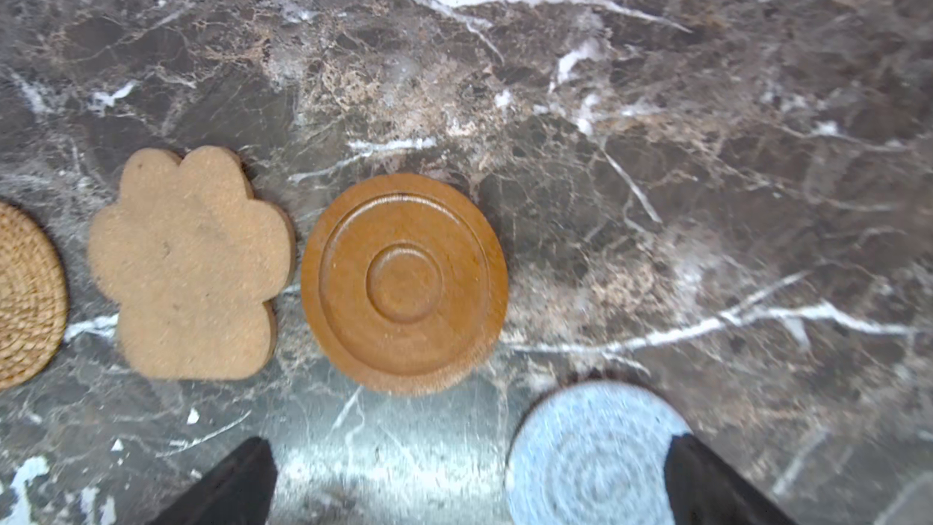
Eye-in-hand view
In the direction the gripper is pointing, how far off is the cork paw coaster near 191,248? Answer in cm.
13.3 centimeters or so.
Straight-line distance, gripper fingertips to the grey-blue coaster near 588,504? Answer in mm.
Approximately 162 millimeters.
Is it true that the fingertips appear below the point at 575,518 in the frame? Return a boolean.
False.
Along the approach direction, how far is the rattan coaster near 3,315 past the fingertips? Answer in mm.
130 millimeters more.
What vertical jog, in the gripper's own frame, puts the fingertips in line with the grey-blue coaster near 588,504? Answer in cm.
Move the gripper 13.2 centimeters down.
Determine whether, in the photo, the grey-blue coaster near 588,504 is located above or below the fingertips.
The grey-blue coaster near 588,504 appears below the fingertips in the photo.
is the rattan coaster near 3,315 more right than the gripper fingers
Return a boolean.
false
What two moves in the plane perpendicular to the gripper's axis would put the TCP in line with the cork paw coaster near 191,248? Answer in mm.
The gripper should go 148 millimeters left and 21 millimeters down.
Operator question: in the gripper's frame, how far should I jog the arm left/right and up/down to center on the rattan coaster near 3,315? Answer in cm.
The in-plane displacement from the gripper axis to the rattan coaster near 3,315 amounts to 26.8 centimeters left and 6.1 centimeters down.
